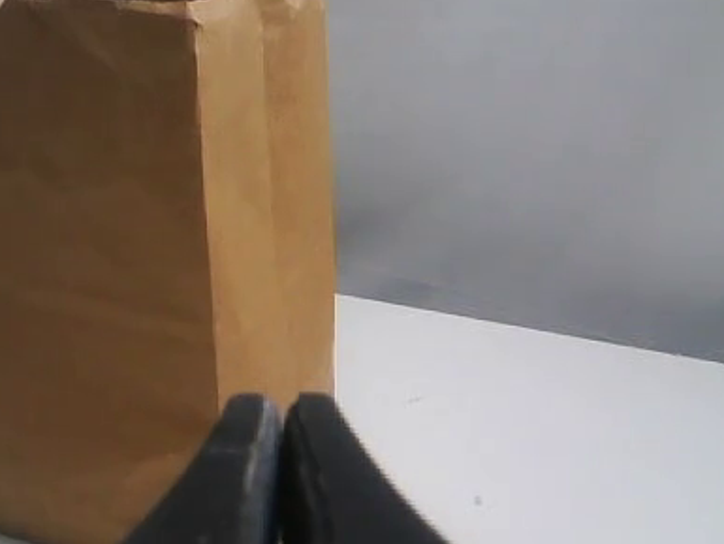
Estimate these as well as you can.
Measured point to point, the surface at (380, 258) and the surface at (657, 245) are 24.9 cm apart.
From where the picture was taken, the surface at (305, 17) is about 41.3 cm away.
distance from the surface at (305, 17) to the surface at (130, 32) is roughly 11.2 cm
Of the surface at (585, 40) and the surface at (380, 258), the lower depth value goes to the surface at (585, 40).
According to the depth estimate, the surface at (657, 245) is 80.8 cm from the camera.
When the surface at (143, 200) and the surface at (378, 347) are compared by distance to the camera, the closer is the surface at (143, 200).
